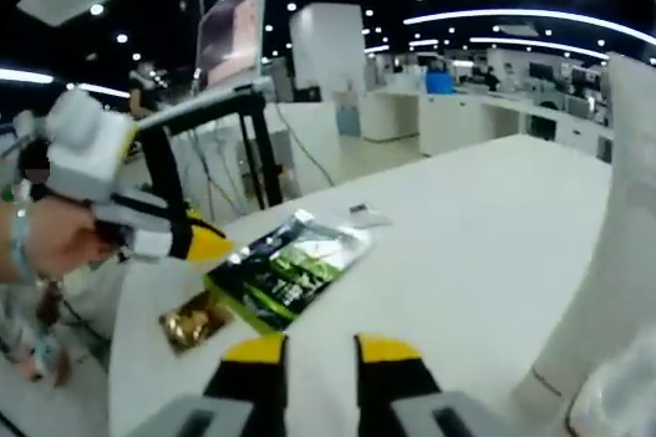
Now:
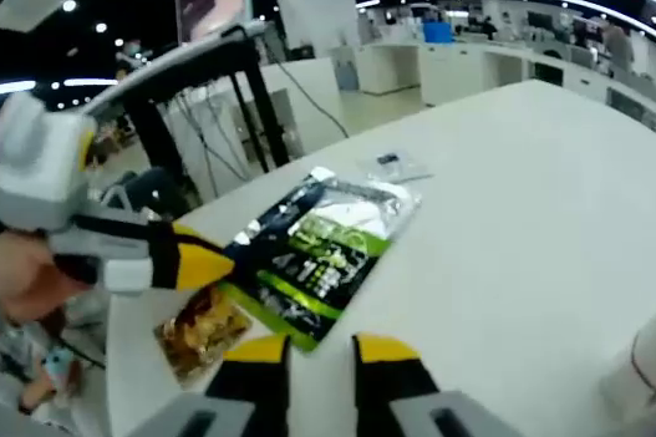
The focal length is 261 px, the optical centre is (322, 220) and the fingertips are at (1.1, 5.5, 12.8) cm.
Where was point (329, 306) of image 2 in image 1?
[290, 311]
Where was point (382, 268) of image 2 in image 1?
[334, 289]
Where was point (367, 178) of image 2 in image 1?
[338, 223]
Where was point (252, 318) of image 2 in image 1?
[236, 315]
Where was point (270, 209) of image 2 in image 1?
[259, 240]
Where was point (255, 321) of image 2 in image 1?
[238, 318]
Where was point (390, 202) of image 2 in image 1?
[350, 242]
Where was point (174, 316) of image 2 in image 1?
[176, 310]
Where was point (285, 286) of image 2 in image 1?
[261, 295]
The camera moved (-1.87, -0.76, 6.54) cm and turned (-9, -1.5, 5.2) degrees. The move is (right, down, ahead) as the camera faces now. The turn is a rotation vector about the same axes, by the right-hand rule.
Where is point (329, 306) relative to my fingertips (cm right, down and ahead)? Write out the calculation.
Same point in image 1: (290, 311)
Lens distortion: small
Without the rotation = (290, 311) rotated by (9, 1.5, -5.2) degrees = (304, 269)
Shift in y = 269 − 306 = -37 px
Pixels from centre = 269 − 220 = 49 px
Depth = (focal length × move down − pixels from centre × move ahead) ÷ shift = (261 × (-0.76) − 49 × 6.54) ÷ (-37) = (-198.36 − 320.46) ÷ (-37) = -518.82 ÷ (-37) = 14.0 cm
Right of the camera ≈ 0.4 cm
Down from the camera ≈ 4.8 cm
From the fingertips = (right, down, depth) − fingertips = (0.4, 4.8, 14.0) − (1.1, 5.5, 12.8) = (-0.7, -0.7, 1.2) cm
Is that point where the fingertips would close? maybe
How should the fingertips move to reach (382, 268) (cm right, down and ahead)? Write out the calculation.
Same point in image 1: (334, 289)
Lens distortion: small
Without the rotation = (334, 289) rotated by (9, 1.5, -5.2) degrees = (345, 245)
Shift in x = 345 − 382 = -37 px
Pixels from centre = 345 − 322 = 23 px
Depth = (focal length × move right − pixels from centre × move ahead) ÷ shift = (261 × (-1.87) − 23 × 6.54) ÷ (-37) = (-488.07 − 150.42) ÷ (-37) = -638.49 ÷ (-37) = 17.3 cm
Right of the camera ≈ 4.1 cm
Down from the camera ≈ 3.3 cm
From the fingertips = (right, down, depth) − fingertips = (4.1, 3.3, 17.3) − (1.1, 5.5, 12.8) = (3.0, -2.2, 4.5) cm
Is that point where the fingertips would close? no
